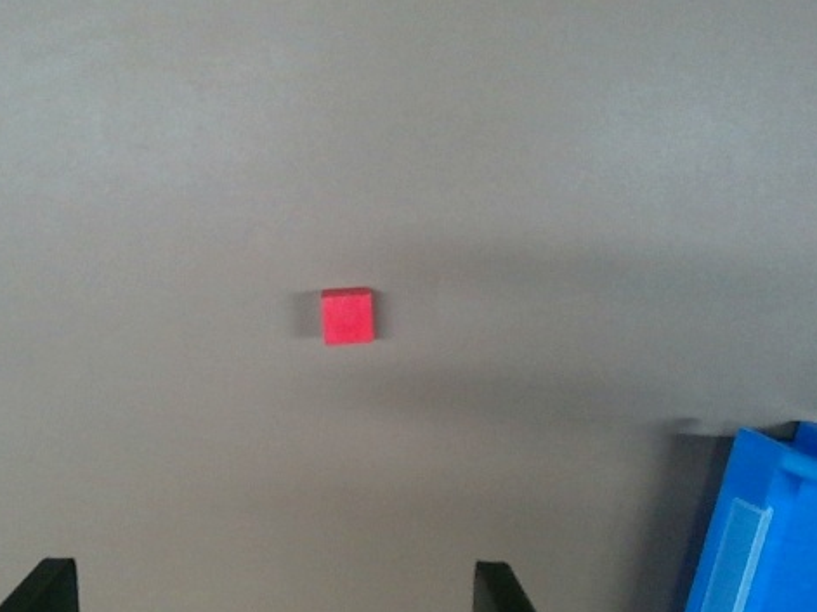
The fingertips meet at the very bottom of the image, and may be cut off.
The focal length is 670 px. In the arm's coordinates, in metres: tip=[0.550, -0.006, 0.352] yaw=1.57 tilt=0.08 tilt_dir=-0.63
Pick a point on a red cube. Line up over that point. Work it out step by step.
Red cube: pixel (346, 307)
Going straight down, the gripper lands at: (327, 364)
Offset right in the image: about 0.015 m
Offset up in the image: about 0.044 m
Image right, in the arm's axes = (cos(yaw), sin(yaw)) = (cos(1.57), sin(1.57)) = (0.001, 1.000)
Image up, in the arm's axes = (-sin(yaw), cos(yaw)) = (-1.000, 0.001)
Move = offset right * image right + offset up * image up = 0.015 * (0.001, 1.000) + 0.044 * (-1.000, 0.001) = (-0.044, 0.015) m
New position = tip + move = (0.550, -0.006) + (-0.044, 0.015) = (0.506, 0.009) m
Distance to move = sqrt((-0.044)^2 + 0.015^2) = 0.046 m
Already lined up (within 0.02 m)? 0.046 >= 0.02, so no
